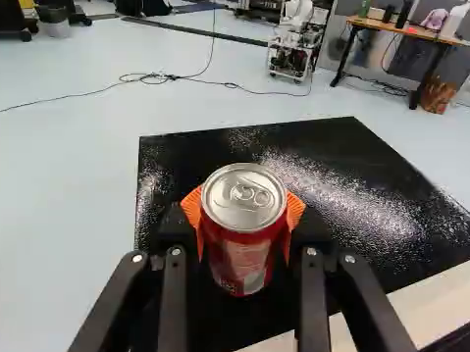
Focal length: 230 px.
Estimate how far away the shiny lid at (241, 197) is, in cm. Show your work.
Actual size ≈ 5.8 cm
Endpoints: (201, 197), (286, 197)
Size in pixels = 286 − 201 = 85 px
Depth = focal length × actual size / size in pixels = 230 × 5.8 / 85 = 15.7 cm
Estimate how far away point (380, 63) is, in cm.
300.2
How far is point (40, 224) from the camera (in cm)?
108.7
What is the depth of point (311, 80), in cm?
295.9
